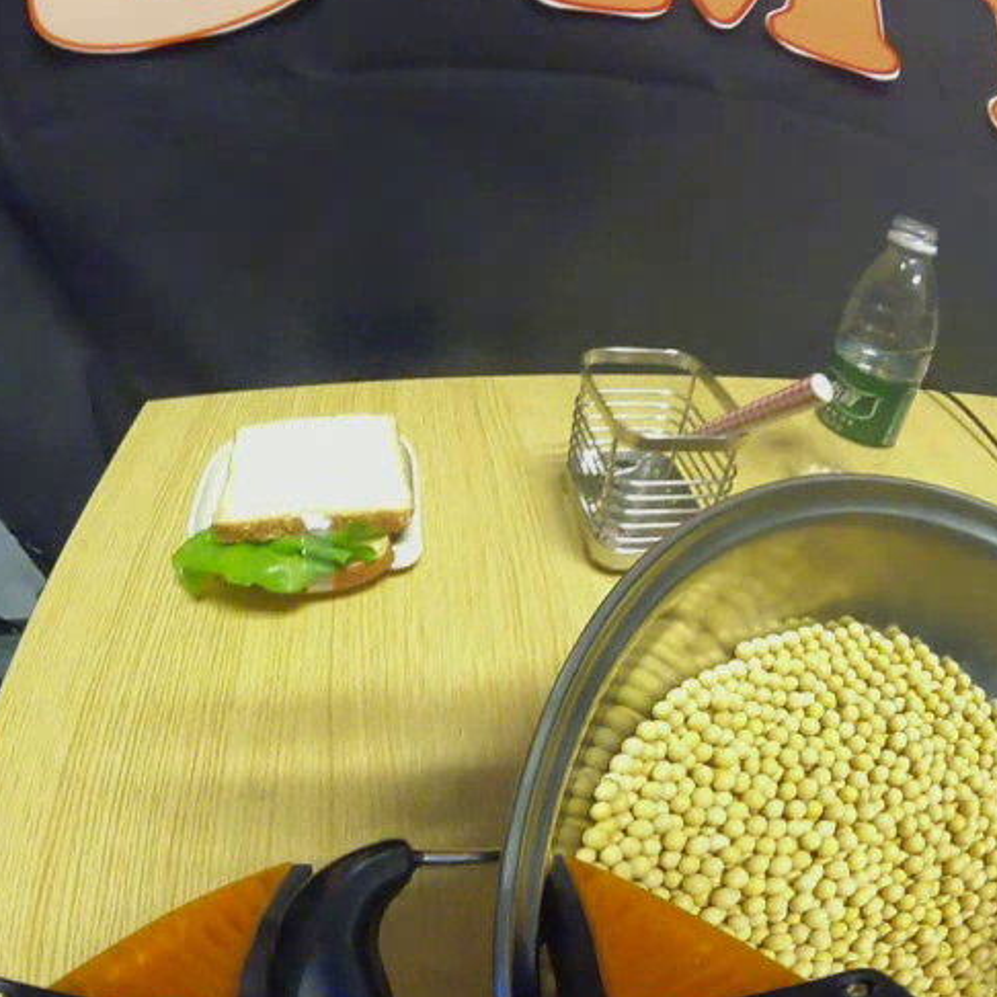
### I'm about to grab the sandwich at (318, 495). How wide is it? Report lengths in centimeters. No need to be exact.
Approximately 11 cm

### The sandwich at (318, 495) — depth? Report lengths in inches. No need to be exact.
Approximately 14 in

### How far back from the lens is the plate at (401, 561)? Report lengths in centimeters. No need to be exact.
Approximately 36 cm

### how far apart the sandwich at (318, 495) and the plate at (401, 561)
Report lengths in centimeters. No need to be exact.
Approximately 6 cm

